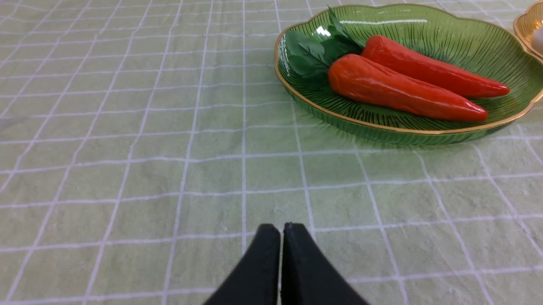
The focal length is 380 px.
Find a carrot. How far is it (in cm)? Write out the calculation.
Position in the image: (362, 81)
Endpoints: (329, 67), (466, 121)
Span in the image = sqrt((466 - 329)^2 + (121 - 67)^2) = 147 px
Real span ≈ 13.1 cm
Distance = focal length * real span / span in the image = 380 * 13.1 / 147 = 33.9 cm
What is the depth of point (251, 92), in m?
0.395
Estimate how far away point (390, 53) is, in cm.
37.8
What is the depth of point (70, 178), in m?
0.307
